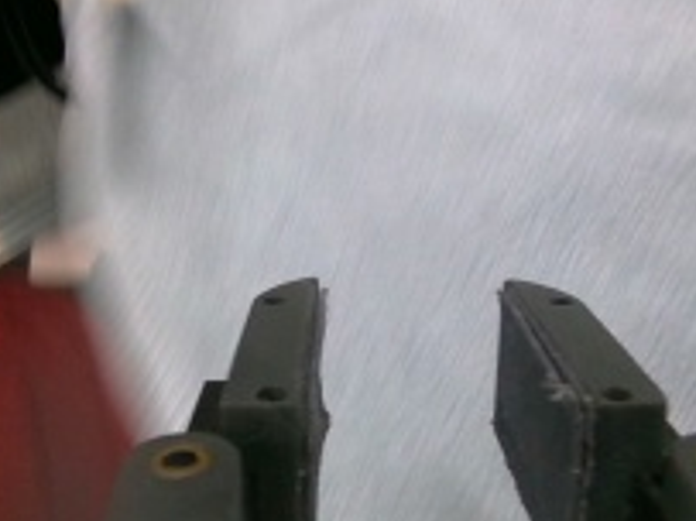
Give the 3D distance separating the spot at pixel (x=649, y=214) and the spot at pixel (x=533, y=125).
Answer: about 0.050 meters
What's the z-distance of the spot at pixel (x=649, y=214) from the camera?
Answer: about 0.198 meters
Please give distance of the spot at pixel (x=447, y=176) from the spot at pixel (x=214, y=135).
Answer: about 0.098 meters
